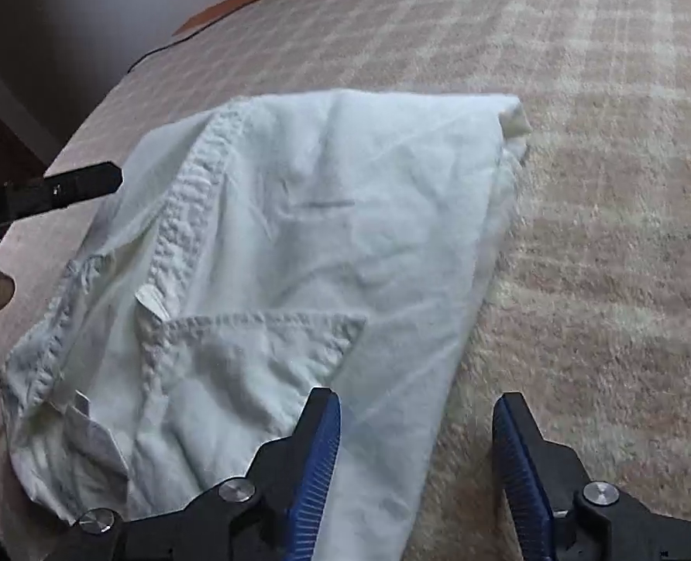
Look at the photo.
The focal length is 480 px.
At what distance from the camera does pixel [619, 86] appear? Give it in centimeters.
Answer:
18.9 cm.
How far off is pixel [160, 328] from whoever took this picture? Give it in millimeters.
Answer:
178 mm.
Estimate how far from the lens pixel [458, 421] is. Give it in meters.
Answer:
0.150 m.
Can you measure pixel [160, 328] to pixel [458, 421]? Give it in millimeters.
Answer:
115 mm.
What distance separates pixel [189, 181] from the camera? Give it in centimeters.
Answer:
21.5 cm.
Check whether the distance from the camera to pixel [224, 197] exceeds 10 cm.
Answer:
Yes.
